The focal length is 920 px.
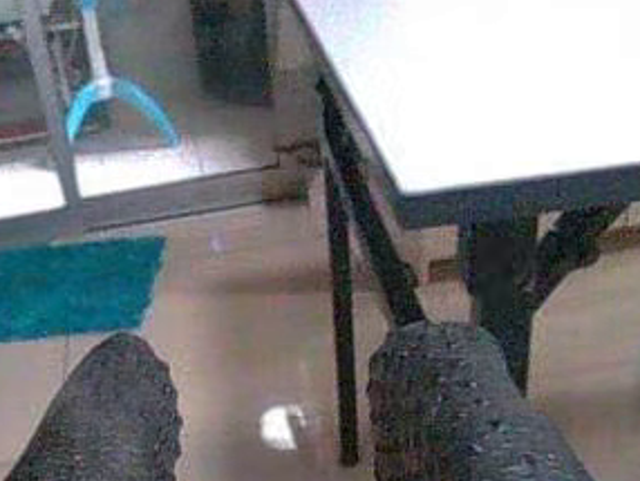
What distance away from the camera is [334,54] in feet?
1.876

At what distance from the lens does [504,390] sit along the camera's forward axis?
3.28 inches

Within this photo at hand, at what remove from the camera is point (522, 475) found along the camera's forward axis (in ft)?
0.228

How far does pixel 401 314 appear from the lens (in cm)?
70.7

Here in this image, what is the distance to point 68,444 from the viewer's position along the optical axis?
0.073m

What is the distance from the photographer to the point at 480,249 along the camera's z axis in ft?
1.481

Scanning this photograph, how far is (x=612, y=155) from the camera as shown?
1.371ft
